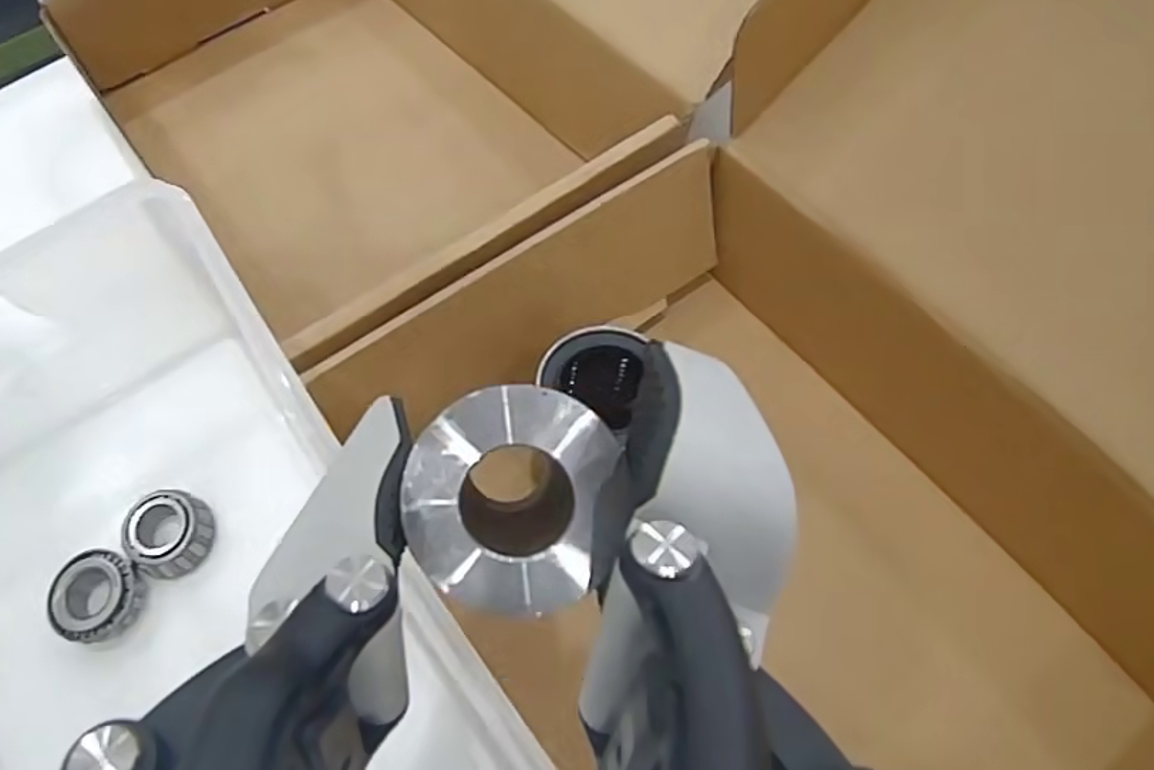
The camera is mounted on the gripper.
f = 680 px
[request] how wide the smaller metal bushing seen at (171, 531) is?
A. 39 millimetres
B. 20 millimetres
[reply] A. 39 millimetres
